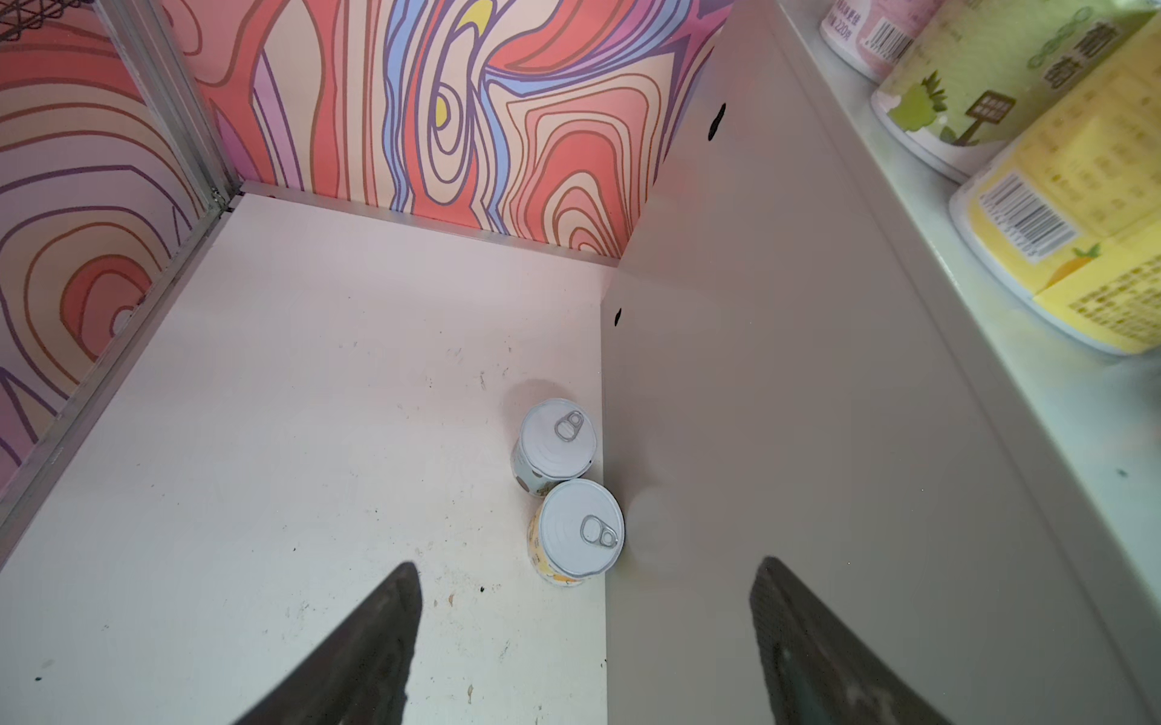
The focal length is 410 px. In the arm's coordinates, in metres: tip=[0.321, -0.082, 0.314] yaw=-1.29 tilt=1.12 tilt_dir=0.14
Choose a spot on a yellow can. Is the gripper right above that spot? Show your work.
Yellow can: at (1058, 212)
Spot straight below the gripper: (472, 651)
Offset right in the image ≈ 0.128 m
Offset up in the image ≈ 0.087 m
Image right, in the arm's axes = (cos(yaw), sin(yaw)) = (cos(-1.29), sin(-1.29)) = (0.277, -0.961)
Image up, in the arm's axes = (-sin(yaw), cos(yaw)) = (0.961, 0.277)
Move = offset right × image right + offset up × image up = 0.128 × (0.277, -0.961) + 0.087 × (0.961, 0.277) = (0.119, -0.099) m
Goal = tip + move = (0.321, -0.082) + (0.119, -0.099) = (0.440, -0.181) m
Distance to move = √(0.119² + (-0.099)²) = 0.155 m
Lined up (within 0.02 m)? 0.155 ≥ 0.02, so no
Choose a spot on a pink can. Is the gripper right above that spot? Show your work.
Pink can: at (868, 28)
Spot straight below the gripper: (472, 651)
Offset right in the image ≈ 0.132 m
Offset up in the image ≈ 0.231 m
Image right, in the arm's axes = (cos(yaw), sin(yaw)) = (cos(-1.29), sin(-1.29)) = (0.277, -0.961)
Image up, in the arm's axes = (-sin(yaw), cos(yaw)) = (0.961, 0.277)
Move = offset right × image right + offset up × image up = 0.132 × (0.277, -0.961) + 0.231 × (0.961, 0.277) = (0.259, -0.063) m
Goal = tip + move = (0.321, -0.082) + (0.259, -0.063) = (0.580, -0.145) m
Distance to move = √(0.259² + (-0.063)²) = 0.267 m
Lined up (within 0.02 m)? 0.267 ≥ 0.02, so no
